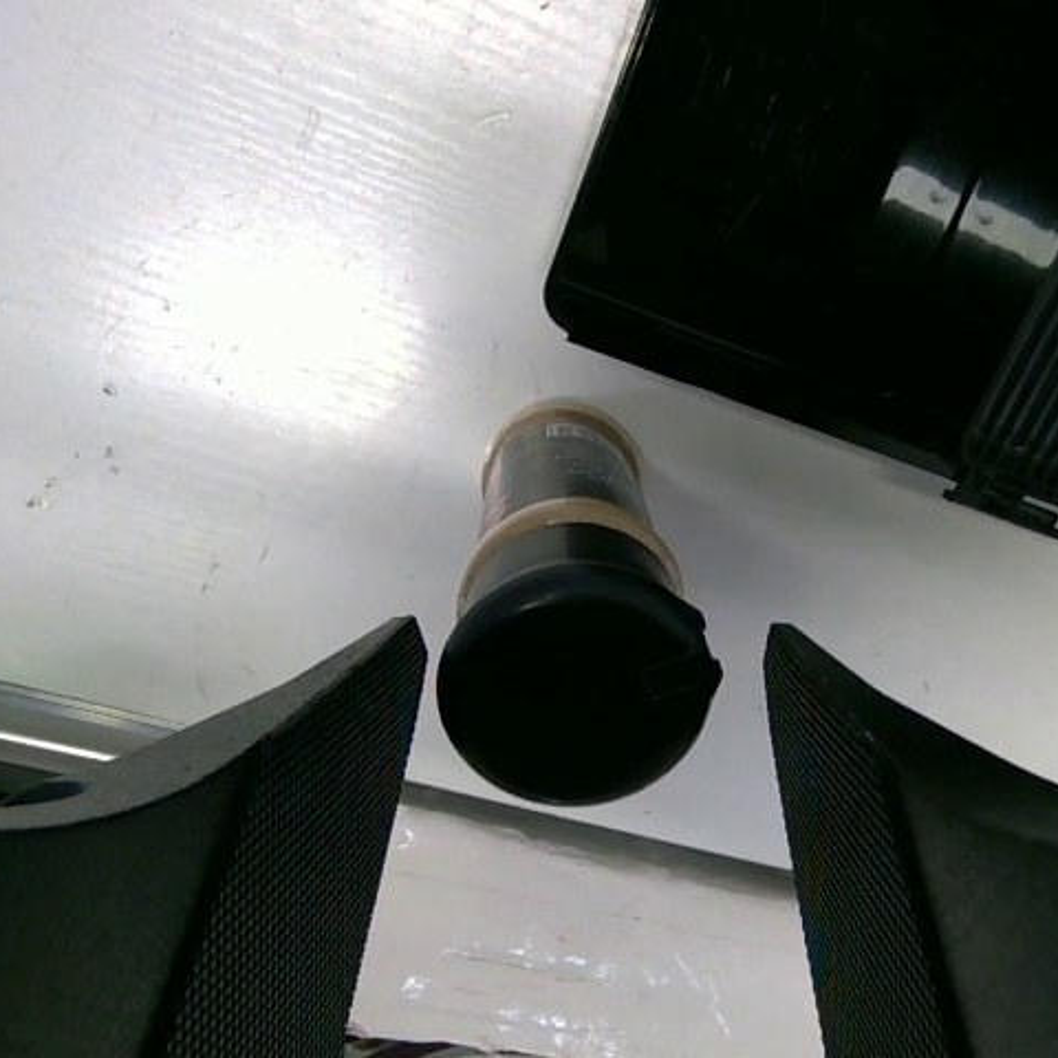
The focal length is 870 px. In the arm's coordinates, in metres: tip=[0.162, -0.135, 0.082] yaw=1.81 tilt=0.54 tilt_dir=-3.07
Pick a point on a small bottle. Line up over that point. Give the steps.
Small bottle: pixel (578, 673)
Where the gripper would land: (588, 636)
Offset right in the picture ~ -0.003 m
Offset up in the picture ~ 0.010 m, after correcting for the viewing angle (in raw pixels, the point is below the landing spot)
Picture right, in the arm's axes = (cos(yaw), sin(yaw)) = (cos(1.81), sin(1.81)) = (-0.237, 0.972)
Picture up, in the arm's axes = (-sin(yaw), cos(yaw)) = (-0.972, -0.237)
Move = offset right * picture right + offset up * picture up = -0.003 * (-0.237, 0.972) + 0.010 * (-0.972, -0.237) = (-0.009, -0.005) m
Goal = tip + move = (0.162, -0.135) + (-0.009, -0.005) = (0.153, -0.140) m
Distance to move = sqrt((-0.009)**2 + (-0.005)**2) = 0.010 m
Already lined up (within 0.02 m)? 0.010 < 0.02, so yes
